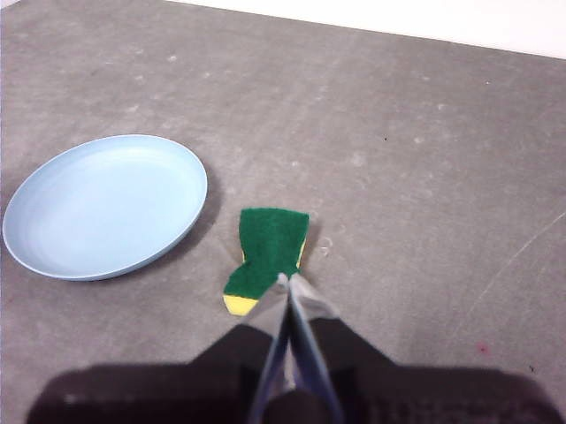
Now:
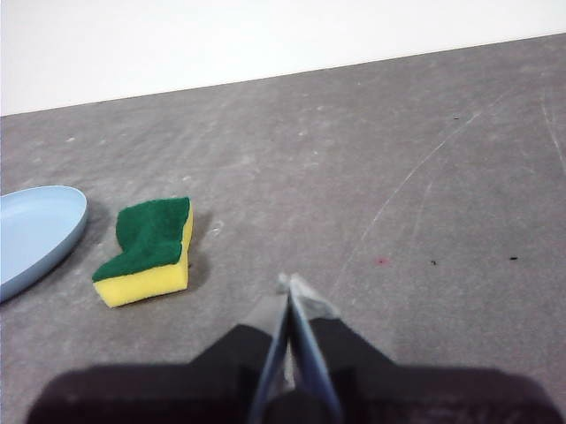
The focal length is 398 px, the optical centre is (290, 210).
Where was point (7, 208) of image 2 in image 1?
[122, 149]
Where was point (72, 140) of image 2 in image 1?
[173, 59]
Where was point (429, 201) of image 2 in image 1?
[540, 290]
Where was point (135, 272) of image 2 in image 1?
hidden
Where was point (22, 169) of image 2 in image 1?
[125, 86]
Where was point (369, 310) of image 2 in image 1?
hidden
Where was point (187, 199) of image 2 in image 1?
[306, 216]
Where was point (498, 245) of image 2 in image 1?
out of view
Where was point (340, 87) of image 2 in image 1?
[466, 80]
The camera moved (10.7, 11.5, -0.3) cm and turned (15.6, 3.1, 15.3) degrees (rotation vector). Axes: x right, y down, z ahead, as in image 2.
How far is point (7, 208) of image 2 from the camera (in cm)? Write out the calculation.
In image 1: (122, 149)
Lens distortion: small
Without the rotation = (122, 149) rotated by (-15.6, -3.1, -15.3) degrees = (98, 308)
Shift in y = 308 - 208 = 100 px
Pixels from centre = 308 - 210 = 98 px
Depth = (focal length * move down - pixels from centre * move ahead) / shift = (398 * 11.5 - 98 * (-0.3)) / 100 = (4577 - (-29.4)) / 100 = 4606.4 / 100 = 46.1 cm
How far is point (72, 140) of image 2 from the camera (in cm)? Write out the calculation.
In image 1: (173, 59)
Lens distortion: small
Without the rotation = (173, 59) rotated by (-15.6, -3.1, -15.3) degrees = (135, 208)
Shift in y = 208 - 140 = 68 px
Pixels from centre = 208 - 210 = -2 px
Depth = (focal length * move down - pixels from centre * move ahead) / shift = (398 * 11.5 - (-2) * (-0.3)) / 68 = (4577 - 0.6) / 68 = 4576.4 / 68 = 67.3 cm
